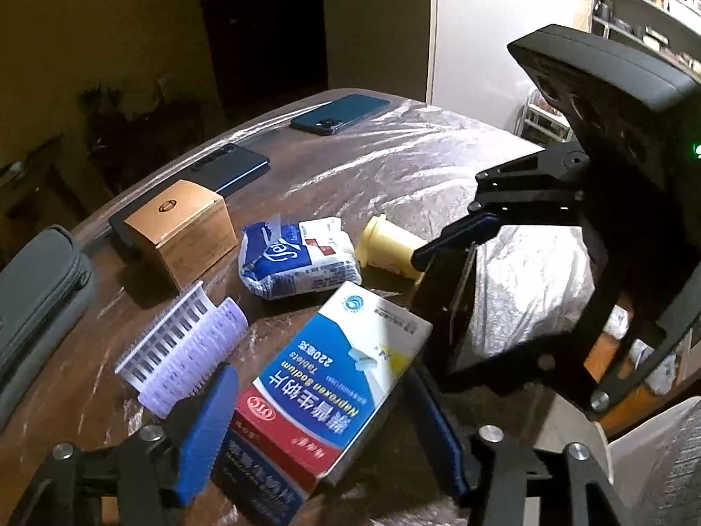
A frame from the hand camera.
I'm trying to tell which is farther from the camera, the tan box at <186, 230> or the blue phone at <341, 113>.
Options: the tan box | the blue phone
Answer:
the blue phone
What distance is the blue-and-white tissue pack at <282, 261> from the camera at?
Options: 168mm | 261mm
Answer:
168mm
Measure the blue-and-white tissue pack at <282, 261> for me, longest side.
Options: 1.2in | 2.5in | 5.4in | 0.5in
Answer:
2.5in
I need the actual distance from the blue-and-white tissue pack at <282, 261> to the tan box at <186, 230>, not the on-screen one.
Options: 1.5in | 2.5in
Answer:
2.5in
